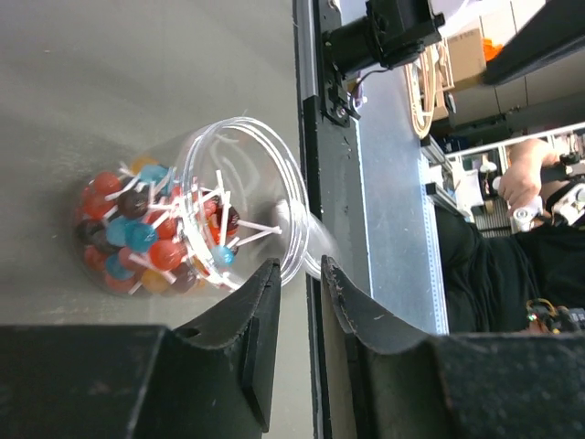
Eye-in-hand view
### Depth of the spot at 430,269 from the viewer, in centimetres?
The camera is 79.1cm from the spot at 430,269.

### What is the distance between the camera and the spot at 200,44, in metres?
Approximately 0.294m.

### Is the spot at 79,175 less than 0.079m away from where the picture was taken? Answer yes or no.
no

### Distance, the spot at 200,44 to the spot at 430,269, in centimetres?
I'd say 67.3cm.

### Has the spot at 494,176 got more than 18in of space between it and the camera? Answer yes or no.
yes

